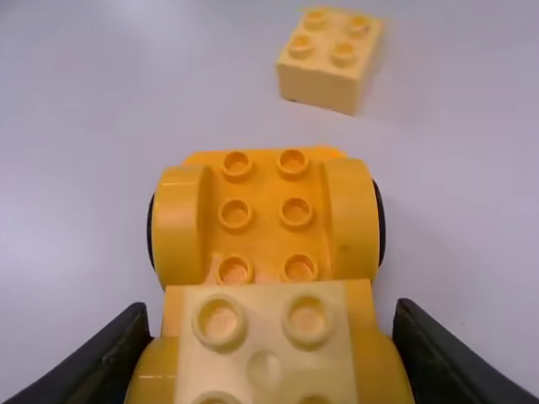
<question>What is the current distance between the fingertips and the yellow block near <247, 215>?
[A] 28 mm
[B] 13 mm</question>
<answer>[A] 28 mm</answer>
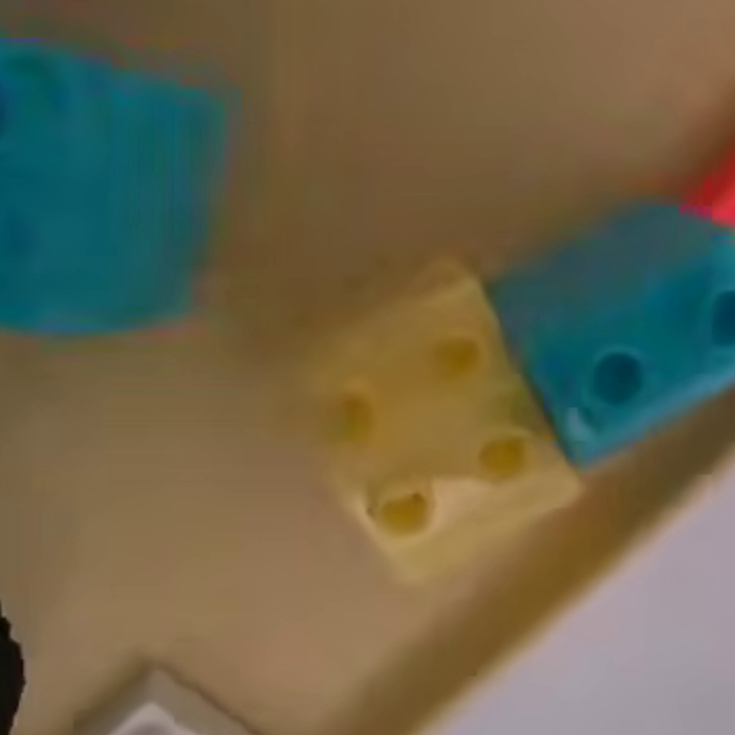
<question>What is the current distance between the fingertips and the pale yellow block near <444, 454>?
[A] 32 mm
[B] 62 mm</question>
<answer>[A] 32 mm</answer>
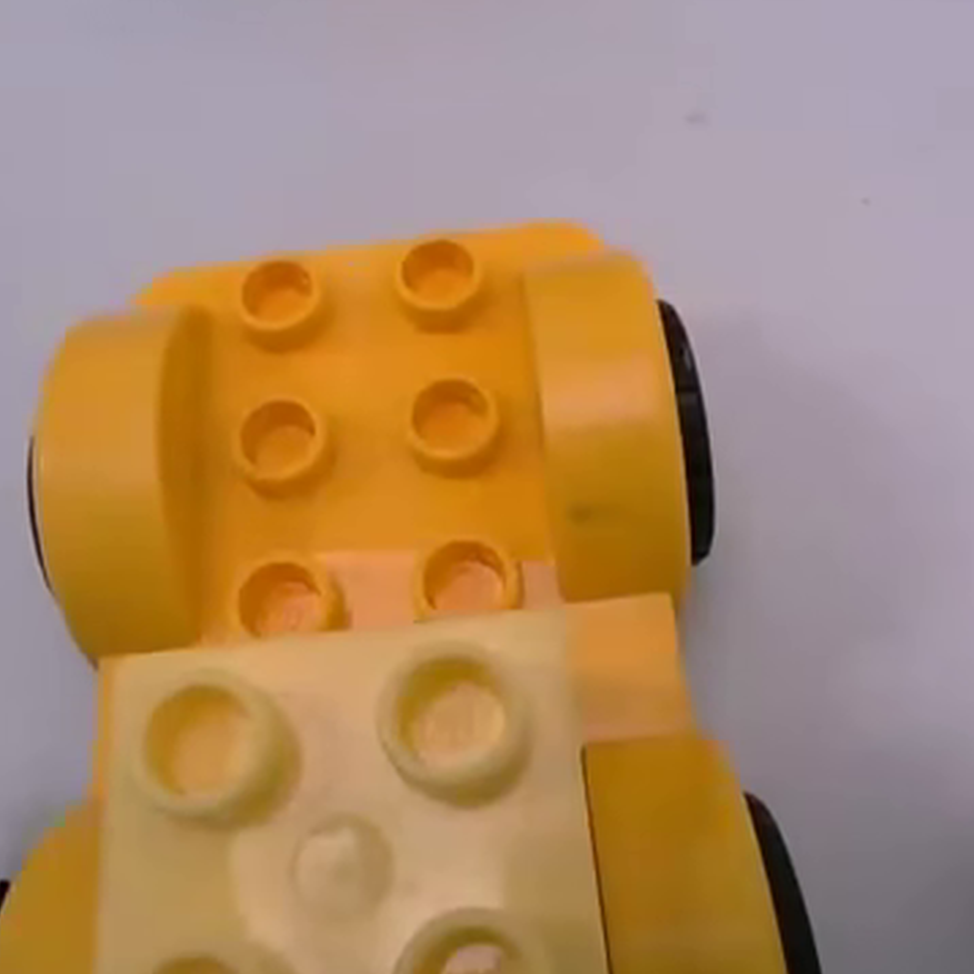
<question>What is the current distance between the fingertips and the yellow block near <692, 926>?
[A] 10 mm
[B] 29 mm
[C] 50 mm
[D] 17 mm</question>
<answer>[B] 29 mm</answer>
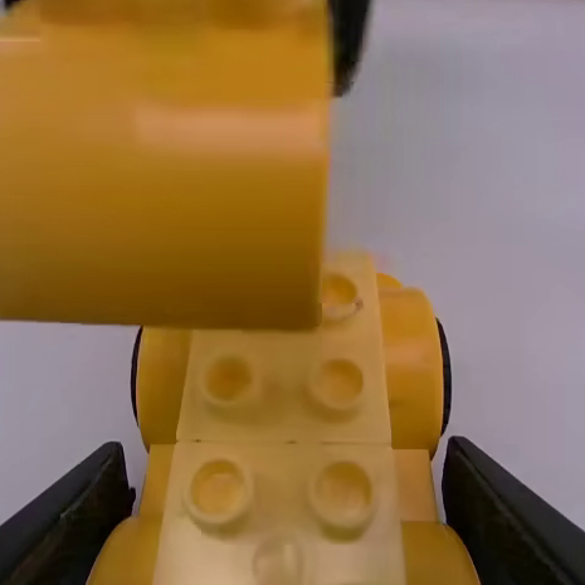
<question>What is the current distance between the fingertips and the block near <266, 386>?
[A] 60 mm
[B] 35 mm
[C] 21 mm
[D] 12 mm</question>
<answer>[B] 35 mm</answer>
